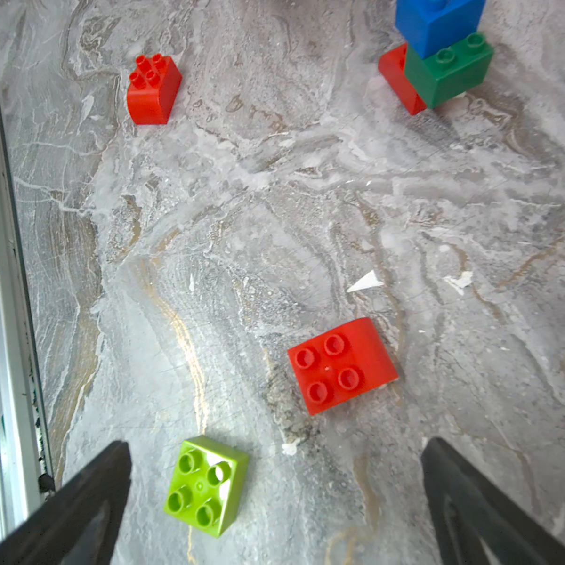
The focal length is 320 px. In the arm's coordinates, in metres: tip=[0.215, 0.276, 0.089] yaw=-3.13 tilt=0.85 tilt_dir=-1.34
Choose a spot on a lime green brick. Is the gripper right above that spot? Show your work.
Lime green brick: at (210, 465)
Spot straight below the gripper: (317, 435)
Error right in the picture ≈ -0.050 m
Error up in the picture ≈ -0.012 m
Picture right, in the arm's axes = (cos(yaw), sin(yaw)) = (cos(-3.13), sin(-3.13)) = (-1.000, -0.012)
Picture up, in the arm's axes = (-sin(yaw), cos(yaw)) = (0.012, -1.000)
Move = error right * picture right + error up * picture up = -0.050 * (-1.000, -0.012) + (-0.012) * (0.012, -1.000) = (0.050, 0.013) m
Goal = tip + move = (0.215, 0.276) + (0.050, 0.013) = (0.265, 0.289) m
Distance to move = sqrt(0.050^2 + 0.013^2) = 0.052 m
Lined up (within 0.02 m)? 0.052 >= 0.02, so no
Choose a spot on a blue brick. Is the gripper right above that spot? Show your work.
Blue brick: at (433, 24)
Spot straight below the gripper: (317, 435)
Error right in the picture ≈ 0.074 m
Error up in the picture ≈ 0.184 m
Picture right, in the arm's axes = (cos(yaw), sin(yaw)) = (cos(-3.13), sin(-3.13)) = (-1.000, -0.012)
Picture up, in the arm's axes = (-sin(yaw), cos(yaw)) = (0.012, -1.000)
Move = error right * picture right + error up * picture up = 0.074 * (-1.000, -0.012) + 0.184 * (0.012, -1.000) = (-0.072, -0.185) m
Goal = tip + move = (0.215, 0.276) + (-0.072, -0.185) = (0.143, 0.091) m
Distance to move = sqrt((-0.072)^2 + (-0.185)^2) = 0.199 m
Lined up (within 0.02 m)? 0.199 >= 0.02, so no
